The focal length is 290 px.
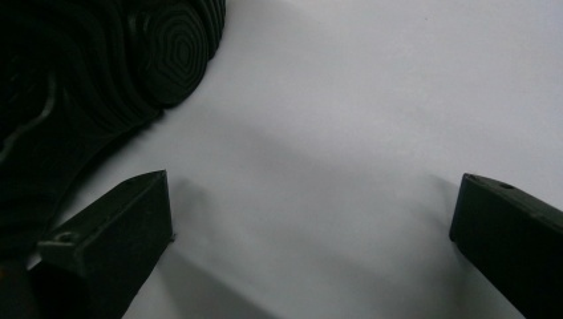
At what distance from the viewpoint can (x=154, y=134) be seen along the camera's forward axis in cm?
12.4

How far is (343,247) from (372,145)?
4.3 cm

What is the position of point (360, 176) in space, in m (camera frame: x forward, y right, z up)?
(0.113, 0.031, -0.007)

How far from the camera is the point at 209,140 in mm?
122

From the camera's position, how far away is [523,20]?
14.9 cm

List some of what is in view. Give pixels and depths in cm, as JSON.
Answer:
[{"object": "treaded sole", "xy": [80, 80], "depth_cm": 8.7}]

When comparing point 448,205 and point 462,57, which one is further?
point 462,57

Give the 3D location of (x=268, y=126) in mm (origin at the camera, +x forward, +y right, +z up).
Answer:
(124, -5, 14)

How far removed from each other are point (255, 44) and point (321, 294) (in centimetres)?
11.6

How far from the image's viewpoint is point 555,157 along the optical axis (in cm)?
11.4

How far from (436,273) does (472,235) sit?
0.03 metres

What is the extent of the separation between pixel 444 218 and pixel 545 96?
0.08 m

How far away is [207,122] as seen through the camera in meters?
0.12

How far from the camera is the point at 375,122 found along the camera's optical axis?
0.12 metres

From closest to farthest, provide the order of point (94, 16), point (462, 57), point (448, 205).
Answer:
point (94, 16), point (448, 205), point (462, 57)

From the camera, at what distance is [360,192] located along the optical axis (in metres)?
0.11

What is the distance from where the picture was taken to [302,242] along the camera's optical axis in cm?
10.3
